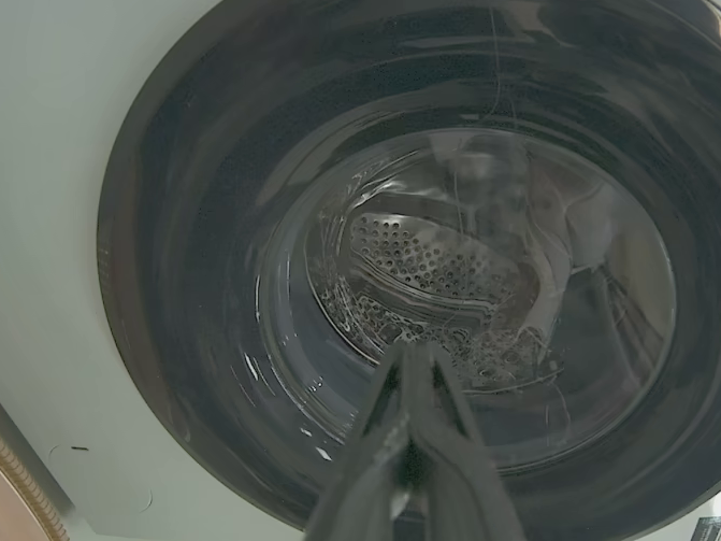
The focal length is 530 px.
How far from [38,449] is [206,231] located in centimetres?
36.9

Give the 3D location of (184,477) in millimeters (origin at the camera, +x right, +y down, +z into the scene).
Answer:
(-177, 208, 521)

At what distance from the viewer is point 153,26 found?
12.78 inches

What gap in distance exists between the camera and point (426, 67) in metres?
0.293

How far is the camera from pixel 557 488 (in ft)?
1.390

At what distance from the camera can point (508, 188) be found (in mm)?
348

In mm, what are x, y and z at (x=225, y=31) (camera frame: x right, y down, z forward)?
(-70, -125, 301)

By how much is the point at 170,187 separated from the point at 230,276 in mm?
75

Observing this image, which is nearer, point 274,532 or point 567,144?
point 567,144

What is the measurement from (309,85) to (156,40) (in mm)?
96

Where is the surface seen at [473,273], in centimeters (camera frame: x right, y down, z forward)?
(8.7, 0.3, 40.1)

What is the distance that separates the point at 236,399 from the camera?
431 millimetres

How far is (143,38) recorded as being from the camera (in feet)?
1.082

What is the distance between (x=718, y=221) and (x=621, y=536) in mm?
282

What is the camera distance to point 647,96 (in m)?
0.275

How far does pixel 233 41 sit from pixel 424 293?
8.58 inches

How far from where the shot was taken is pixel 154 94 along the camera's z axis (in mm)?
326

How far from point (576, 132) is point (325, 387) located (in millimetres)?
283

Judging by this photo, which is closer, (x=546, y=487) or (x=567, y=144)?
(x=567, y=144)

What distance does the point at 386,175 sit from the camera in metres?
0.356
